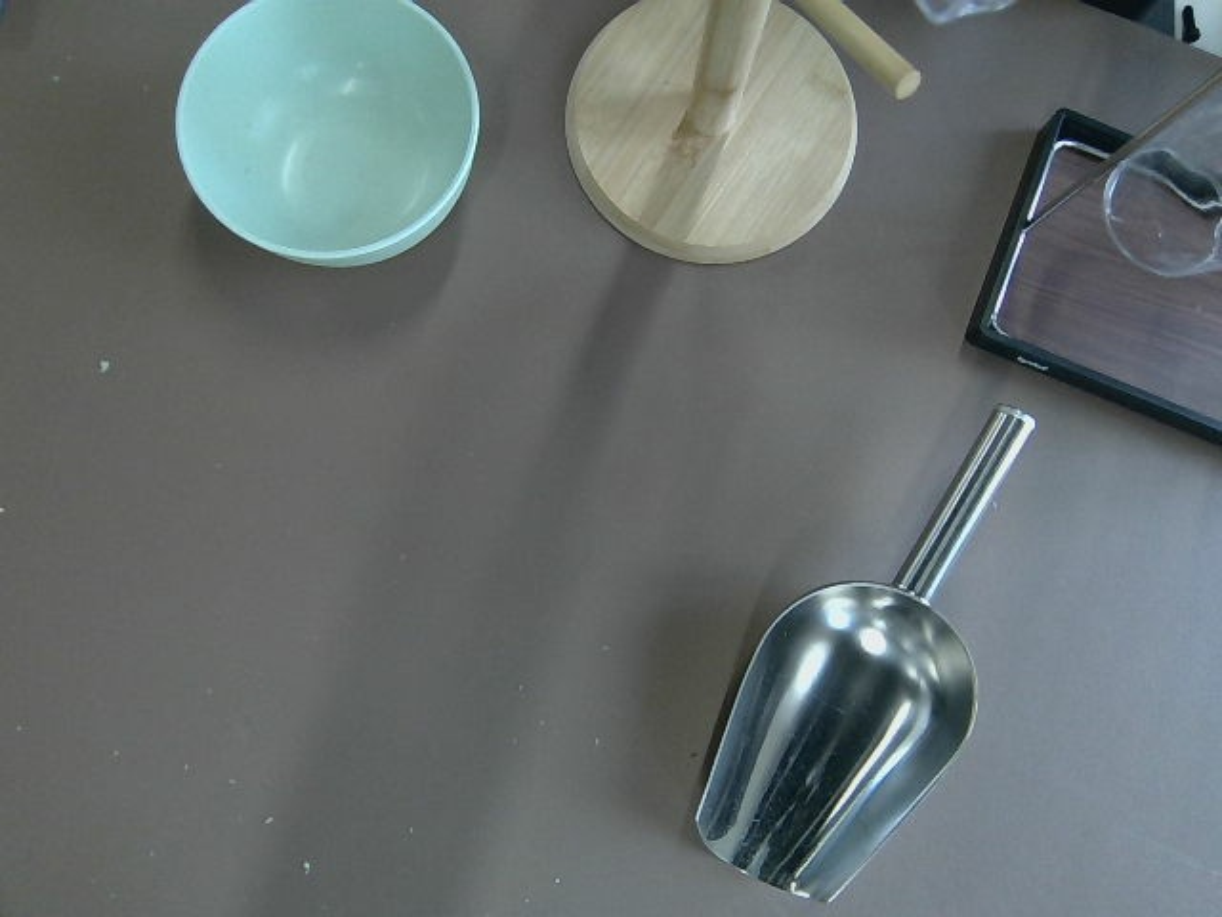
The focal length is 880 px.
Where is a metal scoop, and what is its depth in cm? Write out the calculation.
Position in the image: (854, 705)
Opposite edges: (810, 594), (974, 703)
Span in the image = sqrt((974 - 810)^2 + (703 - 594)^2) = 197 px
Real span: about 8.2 cm
Depth = focal length * real span / span in the image = 880 * 8.2 / 197 = 36.6 cm
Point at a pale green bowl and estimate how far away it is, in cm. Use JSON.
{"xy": [329, 119], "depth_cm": 43.8}
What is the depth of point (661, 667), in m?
0.42
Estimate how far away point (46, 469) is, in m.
0.42
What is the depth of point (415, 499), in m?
0.42
